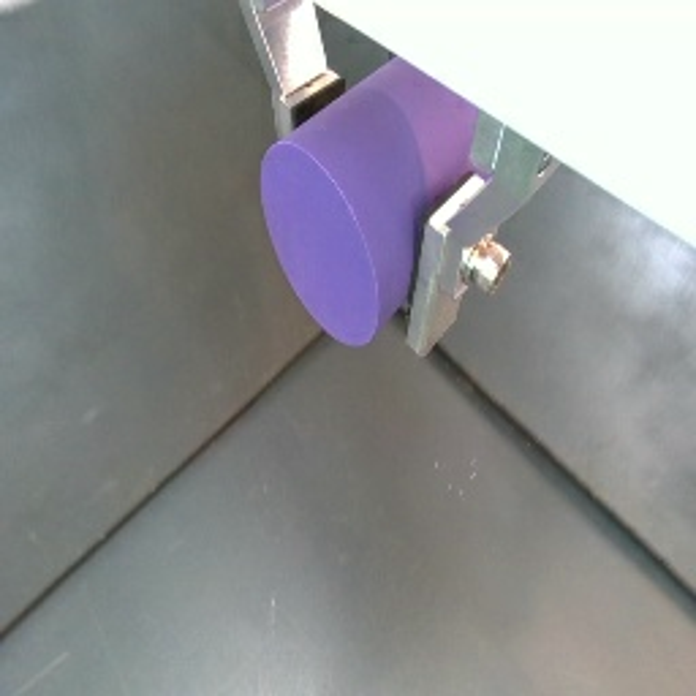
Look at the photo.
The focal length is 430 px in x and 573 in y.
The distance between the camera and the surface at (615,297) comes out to 25.8 cm.
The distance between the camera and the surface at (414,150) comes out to 12.0 cm.
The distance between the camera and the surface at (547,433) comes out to 27.5 cm.
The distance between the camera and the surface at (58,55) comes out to 22.6 cm.
